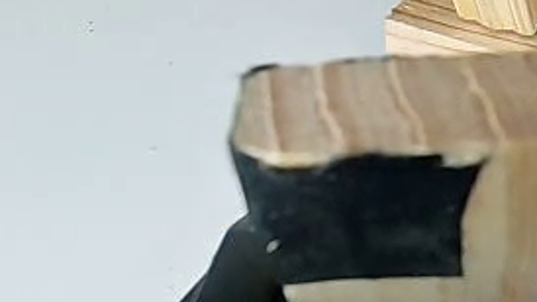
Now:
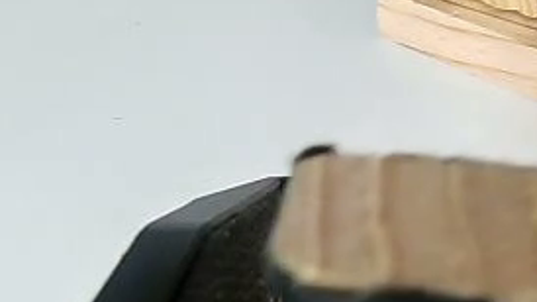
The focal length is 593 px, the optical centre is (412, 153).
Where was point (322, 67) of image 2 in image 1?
hidden
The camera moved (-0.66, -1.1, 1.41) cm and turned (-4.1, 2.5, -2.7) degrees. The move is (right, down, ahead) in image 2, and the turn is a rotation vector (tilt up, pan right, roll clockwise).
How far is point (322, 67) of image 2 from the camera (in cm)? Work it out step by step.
Same point in image 1: hidden, so can't triangulate
Depth ≈ 24.2 cm
